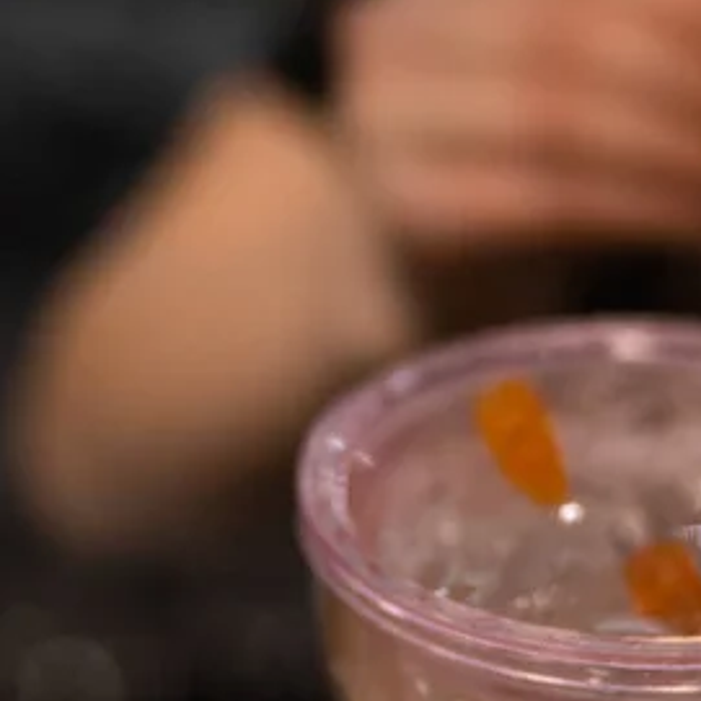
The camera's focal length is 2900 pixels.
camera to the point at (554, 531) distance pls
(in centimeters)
about 42.0 cm
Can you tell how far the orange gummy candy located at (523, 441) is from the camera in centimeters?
about 41.5 cm
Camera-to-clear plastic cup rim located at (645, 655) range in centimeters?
about 37.9 cm
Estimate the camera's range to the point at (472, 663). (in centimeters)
about 38.7 cm
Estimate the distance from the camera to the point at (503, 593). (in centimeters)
about 40.7 cm
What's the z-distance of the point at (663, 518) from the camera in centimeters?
about 42.4 cm
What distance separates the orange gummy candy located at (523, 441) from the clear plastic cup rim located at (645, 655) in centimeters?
about 5.0 cm
